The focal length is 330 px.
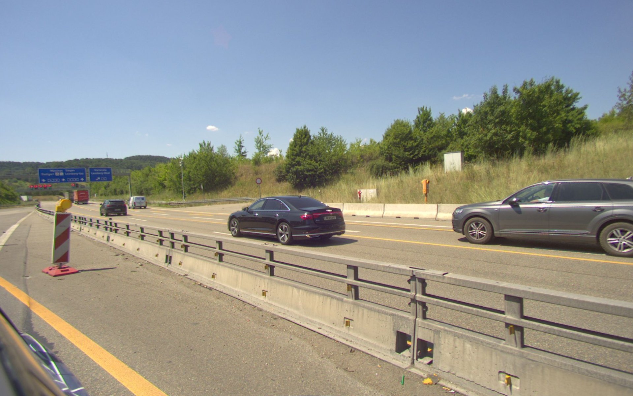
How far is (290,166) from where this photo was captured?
50.8 meters

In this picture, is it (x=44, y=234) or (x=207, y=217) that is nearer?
(x=44, y=234)

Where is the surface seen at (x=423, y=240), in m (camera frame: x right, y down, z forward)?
(3.32, 1.27, 9.79)

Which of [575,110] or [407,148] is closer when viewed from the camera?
[575,110]

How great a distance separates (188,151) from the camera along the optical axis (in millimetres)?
66704

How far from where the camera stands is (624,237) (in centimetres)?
705

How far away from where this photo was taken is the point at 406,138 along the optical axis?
1628 inches

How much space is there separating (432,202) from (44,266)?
1646cm

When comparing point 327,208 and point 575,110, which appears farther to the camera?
point 575,110

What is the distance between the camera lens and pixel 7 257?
8960 mm

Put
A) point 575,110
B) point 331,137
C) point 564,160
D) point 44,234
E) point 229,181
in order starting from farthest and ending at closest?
point 229,181 > point 331,137 > point 575,110 > point 564,160 > point 44,234

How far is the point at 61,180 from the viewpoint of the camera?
79863 millimetres

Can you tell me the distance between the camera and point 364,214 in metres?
8.36

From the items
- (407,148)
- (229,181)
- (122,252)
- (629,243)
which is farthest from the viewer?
(229,181)

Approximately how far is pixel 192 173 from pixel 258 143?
16173mm

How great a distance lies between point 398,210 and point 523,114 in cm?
1051

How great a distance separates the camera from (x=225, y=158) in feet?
195

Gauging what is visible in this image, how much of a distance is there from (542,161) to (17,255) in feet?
79.4

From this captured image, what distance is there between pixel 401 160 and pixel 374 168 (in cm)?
344

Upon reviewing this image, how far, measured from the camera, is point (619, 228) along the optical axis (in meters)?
7.06

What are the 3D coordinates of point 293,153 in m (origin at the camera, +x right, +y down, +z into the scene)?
(-2.84, -6.51, 50.90)

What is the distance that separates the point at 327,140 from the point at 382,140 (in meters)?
10.9

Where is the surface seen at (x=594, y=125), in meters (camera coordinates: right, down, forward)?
(28.21, -6.92, 32.83)
